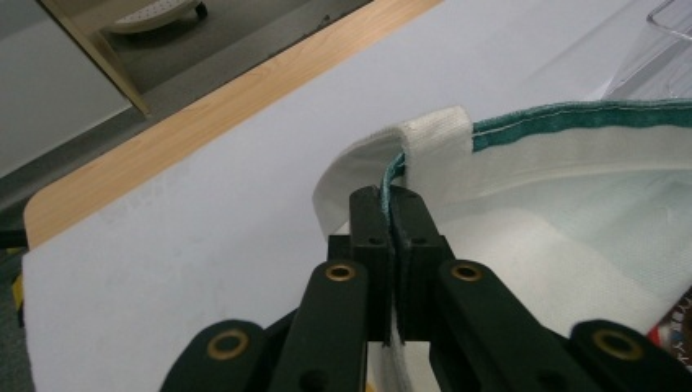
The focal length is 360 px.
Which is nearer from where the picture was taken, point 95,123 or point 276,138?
point 276,138

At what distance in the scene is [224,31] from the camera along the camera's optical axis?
4.871ft

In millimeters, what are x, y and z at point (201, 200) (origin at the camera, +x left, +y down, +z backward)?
(125, 3, -305)

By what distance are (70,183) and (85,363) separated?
19.9cm

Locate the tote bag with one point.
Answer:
[572,213]

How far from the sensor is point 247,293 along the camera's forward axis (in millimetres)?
255

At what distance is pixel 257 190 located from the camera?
0.989 feet

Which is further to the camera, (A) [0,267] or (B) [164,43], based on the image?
(B) [164,43]

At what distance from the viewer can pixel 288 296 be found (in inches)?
9.82

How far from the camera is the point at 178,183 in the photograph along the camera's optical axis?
318 mm

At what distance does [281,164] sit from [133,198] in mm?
139

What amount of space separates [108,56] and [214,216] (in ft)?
4.167

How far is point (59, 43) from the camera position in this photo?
1005mm

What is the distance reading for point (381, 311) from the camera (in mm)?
77

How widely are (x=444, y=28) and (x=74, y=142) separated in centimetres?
129.6

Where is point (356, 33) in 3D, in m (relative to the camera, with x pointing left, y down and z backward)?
(-0.012, -0.195, -0.425)

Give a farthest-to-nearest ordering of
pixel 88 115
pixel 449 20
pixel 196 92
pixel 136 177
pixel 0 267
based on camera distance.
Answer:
pixel 196 92 → pixel 88 115 → pixel 0 267 → pixel 449 20 → pixel 136 177

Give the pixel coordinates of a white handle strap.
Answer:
(384,154)

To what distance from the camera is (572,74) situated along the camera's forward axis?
31.8cm
